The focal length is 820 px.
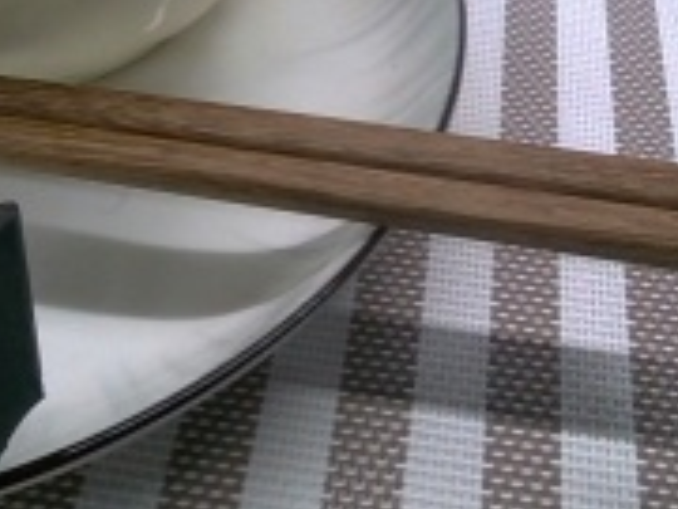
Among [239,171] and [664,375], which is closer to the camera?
[239,171]

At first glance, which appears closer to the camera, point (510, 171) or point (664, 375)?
point (510, 171)

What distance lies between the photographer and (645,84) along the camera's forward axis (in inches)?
6.56

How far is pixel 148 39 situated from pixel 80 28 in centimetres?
1.7

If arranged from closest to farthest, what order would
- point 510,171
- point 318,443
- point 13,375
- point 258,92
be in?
point 13,375 → point 510,171 → point 318,443 → point 258,92

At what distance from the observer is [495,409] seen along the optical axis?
5.02 inches

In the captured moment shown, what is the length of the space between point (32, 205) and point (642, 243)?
0.097m

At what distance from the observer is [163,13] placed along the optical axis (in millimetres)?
133

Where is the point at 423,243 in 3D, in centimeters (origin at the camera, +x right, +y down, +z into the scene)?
(1.5, -0.2, 14.4)

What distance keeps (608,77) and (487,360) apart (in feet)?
0.239

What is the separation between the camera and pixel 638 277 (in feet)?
0.461

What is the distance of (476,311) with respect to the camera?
137 millimetres

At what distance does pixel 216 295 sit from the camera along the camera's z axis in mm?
126

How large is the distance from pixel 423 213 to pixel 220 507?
0.052m

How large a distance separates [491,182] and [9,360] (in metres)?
0.059

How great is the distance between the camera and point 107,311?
0.417 ft

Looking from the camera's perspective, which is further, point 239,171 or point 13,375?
point 239,171

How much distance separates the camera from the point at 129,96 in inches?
4.37

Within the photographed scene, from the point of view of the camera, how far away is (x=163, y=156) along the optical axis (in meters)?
0.107

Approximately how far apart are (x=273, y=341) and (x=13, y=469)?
3.1 cm

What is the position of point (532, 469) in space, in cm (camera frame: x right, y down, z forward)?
(2.9, 3.1, 12.2)

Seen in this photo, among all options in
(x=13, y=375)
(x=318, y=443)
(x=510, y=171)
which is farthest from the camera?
(x=318, y=443)

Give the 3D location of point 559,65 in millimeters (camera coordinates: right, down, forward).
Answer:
(47, -40, 169)
